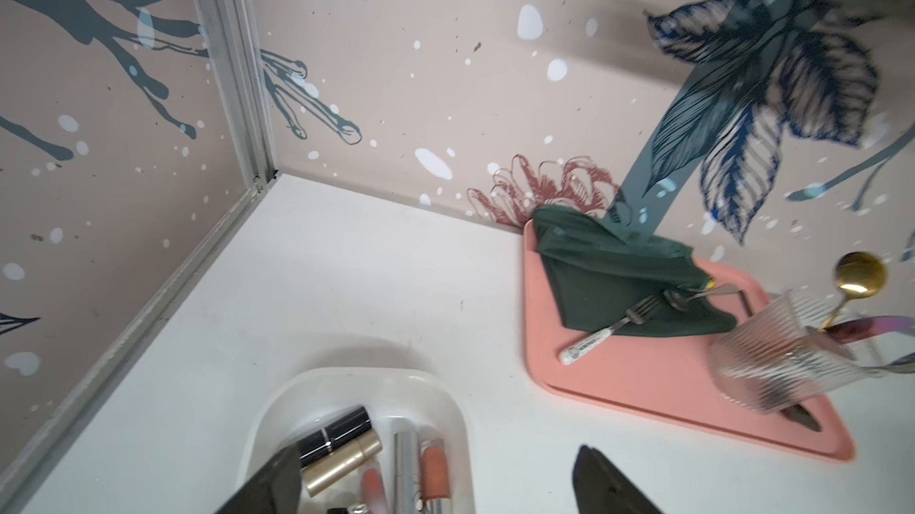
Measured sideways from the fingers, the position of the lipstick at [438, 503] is 1 millimeter right.
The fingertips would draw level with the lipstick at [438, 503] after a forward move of 99 millimeters.
